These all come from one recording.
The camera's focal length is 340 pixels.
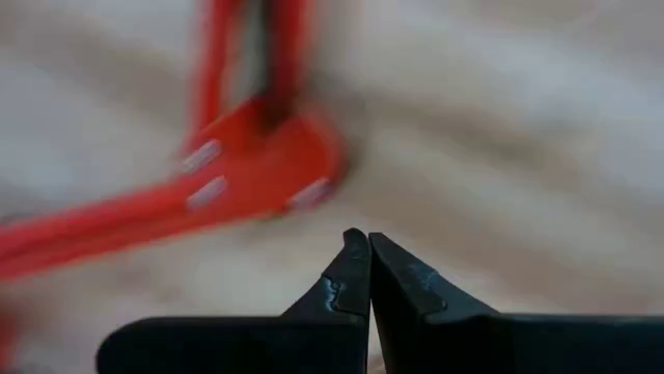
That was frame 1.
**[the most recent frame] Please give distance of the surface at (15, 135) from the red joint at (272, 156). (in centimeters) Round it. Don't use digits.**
fifteen centimetres

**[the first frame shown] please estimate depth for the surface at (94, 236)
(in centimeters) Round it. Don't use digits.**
fifteen centimetres

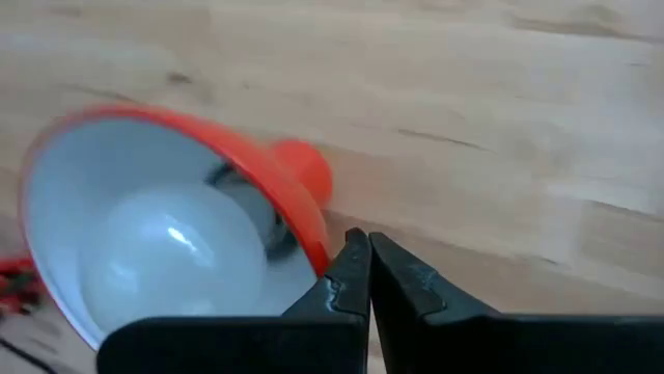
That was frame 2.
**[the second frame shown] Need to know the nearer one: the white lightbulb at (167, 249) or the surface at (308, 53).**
the white lightbulb at (167, 249)

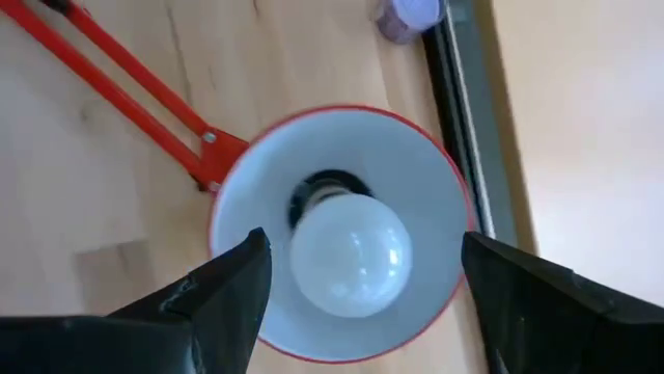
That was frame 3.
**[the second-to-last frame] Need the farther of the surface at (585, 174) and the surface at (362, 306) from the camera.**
the surface at (585, 174)

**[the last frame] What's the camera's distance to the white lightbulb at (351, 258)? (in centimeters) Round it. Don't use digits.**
fifteen centimetres

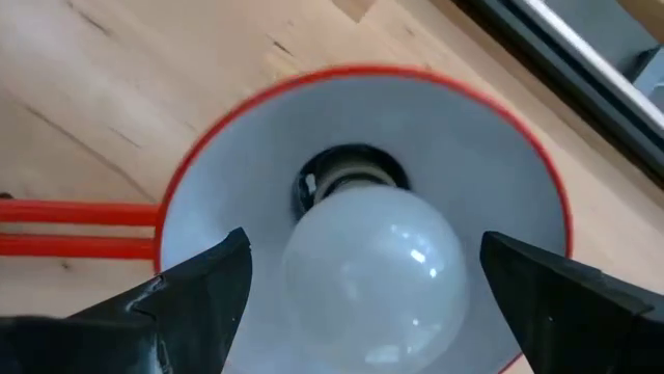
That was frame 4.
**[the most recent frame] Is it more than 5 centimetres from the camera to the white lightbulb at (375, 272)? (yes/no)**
yes

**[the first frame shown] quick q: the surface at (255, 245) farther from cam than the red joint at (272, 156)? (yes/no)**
yes

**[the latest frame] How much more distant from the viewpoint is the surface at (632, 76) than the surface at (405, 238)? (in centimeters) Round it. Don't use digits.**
fourteen centimetres

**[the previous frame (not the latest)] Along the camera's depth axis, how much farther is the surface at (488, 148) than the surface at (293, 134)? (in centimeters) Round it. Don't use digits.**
twenty-four centimetres

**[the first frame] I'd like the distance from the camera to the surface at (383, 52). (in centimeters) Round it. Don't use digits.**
twelve centimetres

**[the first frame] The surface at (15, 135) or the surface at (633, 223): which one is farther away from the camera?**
the surface at (15, 135)

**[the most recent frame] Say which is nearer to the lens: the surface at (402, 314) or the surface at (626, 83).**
the surface at (402, 314)

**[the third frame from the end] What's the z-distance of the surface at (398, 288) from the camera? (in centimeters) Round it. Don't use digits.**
seven centimetres

